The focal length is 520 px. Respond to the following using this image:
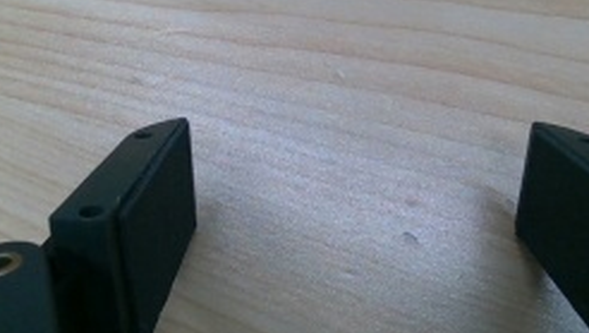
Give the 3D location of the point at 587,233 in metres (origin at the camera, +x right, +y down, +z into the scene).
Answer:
(0.040, 0.009, 0.070)

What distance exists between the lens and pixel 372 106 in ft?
0.381

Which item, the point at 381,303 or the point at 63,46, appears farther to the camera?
the point at 63,46

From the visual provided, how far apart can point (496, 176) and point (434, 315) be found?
0.033m

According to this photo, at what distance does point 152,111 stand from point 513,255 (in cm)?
8.2

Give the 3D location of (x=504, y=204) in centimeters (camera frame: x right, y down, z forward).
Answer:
(4.3, 0.8, 10.5)

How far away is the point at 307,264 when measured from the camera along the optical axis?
101mm

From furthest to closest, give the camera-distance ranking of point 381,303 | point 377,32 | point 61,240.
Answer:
1. point 377,32
2. point 381,303
3. point 61,240

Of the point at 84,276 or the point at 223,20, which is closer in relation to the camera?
the point at 84,276

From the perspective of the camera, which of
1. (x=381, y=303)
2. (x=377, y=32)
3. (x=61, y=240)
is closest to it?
(x=61, y=240)

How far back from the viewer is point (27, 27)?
0.423 ft

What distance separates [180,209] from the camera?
0.291ft

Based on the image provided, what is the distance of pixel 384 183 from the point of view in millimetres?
108

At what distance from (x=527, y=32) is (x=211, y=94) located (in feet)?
0.257

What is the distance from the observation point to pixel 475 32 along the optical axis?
0.125 m

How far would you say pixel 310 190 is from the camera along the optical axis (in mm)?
108

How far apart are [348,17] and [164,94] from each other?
49 mm

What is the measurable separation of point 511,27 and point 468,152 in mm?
38

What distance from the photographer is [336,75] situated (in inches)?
4.73

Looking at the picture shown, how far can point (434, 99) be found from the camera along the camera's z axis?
0.117 meters

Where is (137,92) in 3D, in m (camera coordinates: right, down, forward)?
(-0.036, -0.017, 0.120)

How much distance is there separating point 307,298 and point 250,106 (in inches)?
1.74

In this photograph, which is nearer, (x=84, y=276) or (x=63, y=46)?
(x=84, y=276)
